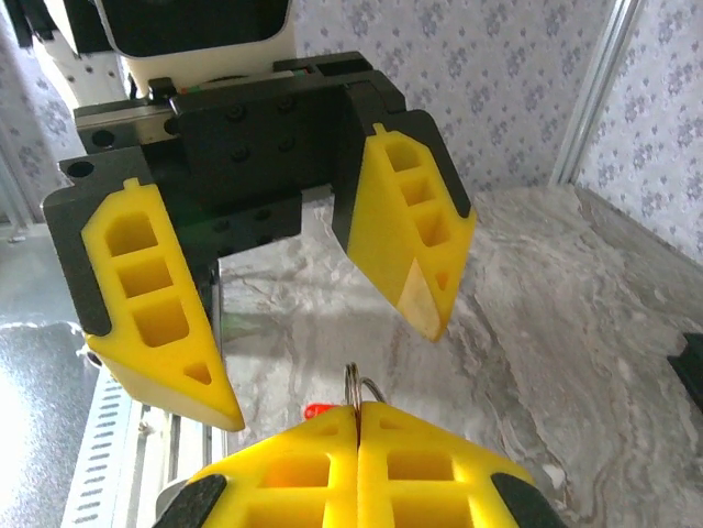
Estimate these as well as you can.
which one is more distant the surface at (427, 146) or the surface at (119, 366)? The surface at (427, 146)
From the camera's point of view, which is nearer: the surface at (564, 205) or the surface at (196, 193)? The surface at (196, 193)
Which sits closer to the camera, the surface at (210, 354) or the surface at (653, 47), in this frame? The surface at (210, 354)
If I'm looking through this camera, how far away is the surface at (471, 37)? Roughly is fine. Approx. 711mm
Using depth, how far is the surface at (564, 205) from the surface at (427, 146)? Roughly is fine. Approx. 764mm
